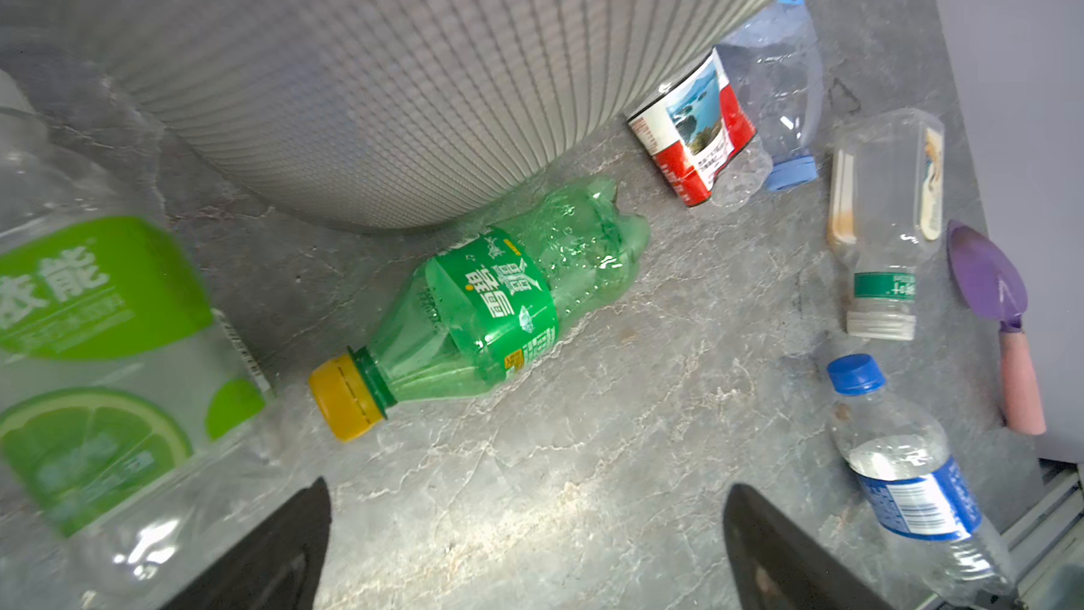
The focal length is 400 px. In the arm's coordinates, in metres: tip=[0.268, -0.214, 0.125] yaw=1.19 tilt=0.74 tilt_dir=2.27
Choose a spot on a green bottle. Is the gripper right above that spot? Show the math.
Green bottle: pixel (491, 301)
Where the gripper would land: (422, 432)
Gap right in the image ≈ 0.013 m
Gap up in the image ≈ 0.054 m
Image right, in the arm's axes = (cos(yaw), sin(yaw)) = (cos(1.19), sin(1.19)) = (0.372, 0.928)
Image up, in the arm's axes = (-sin(yaw), cos(yaw)) = (-0.928, 0.372)
Move = gap right × image right + gap up × image up = 0.013 × (0.372, 0.928) + 0.054 × (-0.928, 0.372) = (-0.045, 0.032) m
Target = tip + move = (0.268, -0.214) + (-0.045, 0.032) = (0.223, -0.182) m
Distance to move = √((-0.045)² + 0.032²) = 0.055 m
Lined up (within 0.02 m)? 0.055 ≥ 0.02, so no
